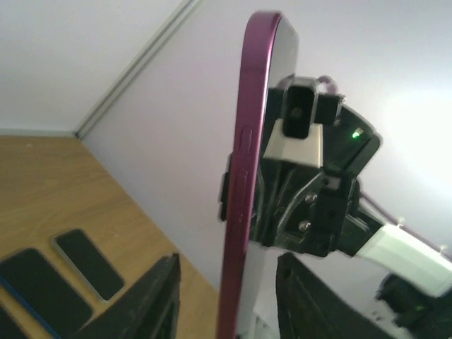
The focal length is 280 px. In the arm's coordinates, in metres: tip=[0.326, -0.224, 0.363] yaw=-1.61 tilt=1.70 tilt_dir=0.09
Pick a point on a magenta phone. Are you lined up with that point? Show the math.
Magenta phone: pixel (267, 74)
Going straight down, the gripper lands at: (227, 271)
Error right in the picture ≈ -0.035 m (measured in the arm's xy plane; from this camera angle, the point appears right of the landing spot)
Error up in the picture ≈ 0.005 m
Picture right, in the arm's axes = (cos(yaw), sin(yaw)) = (cos(-1.61), sin(-1.61)) = (-0.039, -0.999)
Picture up, in the arm's axes = (-sin(yaw), cos(yaw)) = (0.999, -0.039)
Move = error right × picture right + error up × picture up = -0.035 × (-0.039, -0.999) + 0.005 × (0.999, -0.039) = (0.006, 0.035) m
New position = tip + move = (0.326, -0.224) + (0.006, 0.035) = (0.332, -0.189) m
Length of the move = √(0.006² + 0.035²) = 0.036 m
Lined up (within 0.02 m)? 0.036 ≥ 0.02, so no
